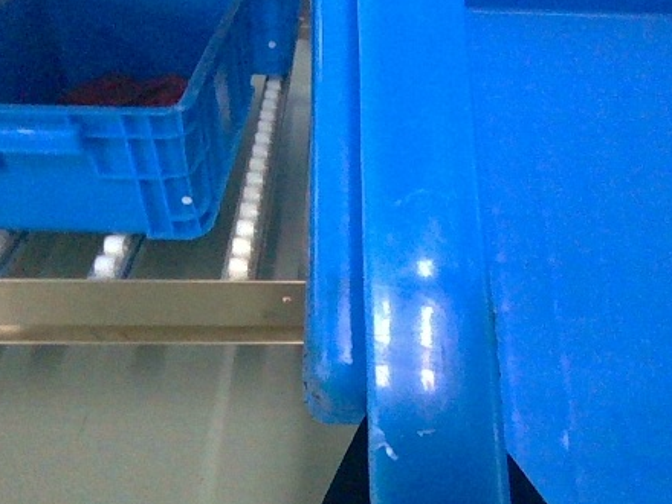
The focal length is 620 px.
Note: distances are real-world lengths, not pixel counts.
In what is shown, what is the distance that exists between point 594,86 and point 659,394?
0.141 m

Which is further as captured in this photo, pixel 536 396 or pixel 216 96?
pixel 216 96

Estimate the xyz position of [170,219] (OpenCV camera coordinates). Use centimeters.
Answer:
(-18.3, -3.6, 70.6)

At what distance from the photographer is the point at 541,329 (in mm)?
233

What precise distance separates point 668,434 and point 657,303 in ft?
0.171

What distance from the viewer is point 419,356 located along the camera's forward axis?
7.1 centimetres

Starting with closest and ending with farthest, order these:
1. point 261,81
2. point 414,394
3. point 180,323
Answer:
point 414,394, point 180,323, point 261,81

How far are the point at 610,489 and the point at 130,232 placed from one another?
636 millimetres

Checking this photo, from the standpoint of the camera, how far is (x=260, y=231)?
777mm

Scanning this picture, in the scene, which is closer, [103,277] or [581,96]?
[581,96]

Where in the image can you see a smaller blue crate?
[72,106]

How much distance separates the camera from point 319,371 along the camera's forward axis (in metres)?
0.077

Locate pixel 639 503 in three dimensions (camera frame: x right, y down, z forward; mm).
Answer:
(107, 89, 205)

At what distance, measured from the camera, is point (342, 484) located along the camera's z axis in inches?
2.72

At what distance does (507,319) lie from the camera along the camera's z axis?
9.27 inches

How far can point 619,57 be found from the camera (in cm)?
28.4

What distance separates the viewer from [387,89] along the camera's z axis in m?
0.084
